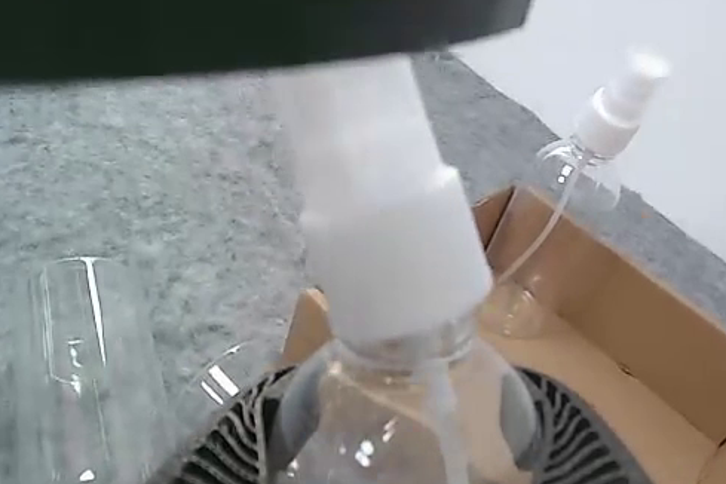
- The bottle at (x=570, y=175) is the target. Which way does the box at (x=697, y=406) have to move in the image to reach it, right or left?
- left
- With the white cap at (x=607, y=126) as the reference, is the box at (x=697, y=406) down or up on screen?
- down
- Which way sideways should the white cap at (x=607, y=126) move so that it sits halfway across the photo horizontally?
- left
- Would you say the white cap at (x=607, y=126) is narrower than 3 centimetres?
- yes
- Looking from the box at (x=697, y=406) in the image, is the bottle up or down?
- up
